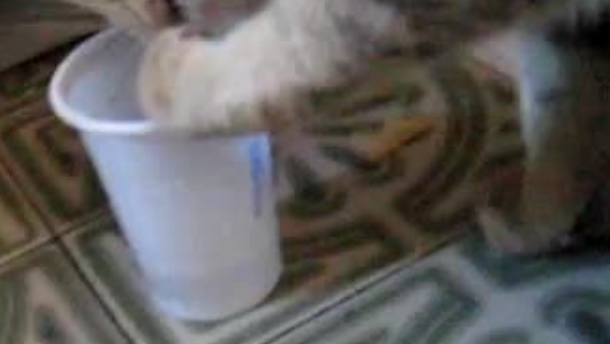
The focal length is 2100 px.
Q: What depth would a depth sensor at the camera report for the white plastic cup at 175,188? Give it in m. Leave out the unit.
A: 0.729
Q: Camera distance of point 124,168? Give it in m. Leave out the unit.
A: 0.727
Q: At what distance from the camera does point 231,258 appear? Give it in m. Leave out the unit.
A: 0.759
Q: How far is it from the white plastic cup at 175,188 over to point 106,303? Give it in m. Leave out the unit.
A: 0.085
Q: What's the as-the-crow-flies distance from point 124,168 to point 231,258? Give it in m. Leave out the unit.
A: 0.060
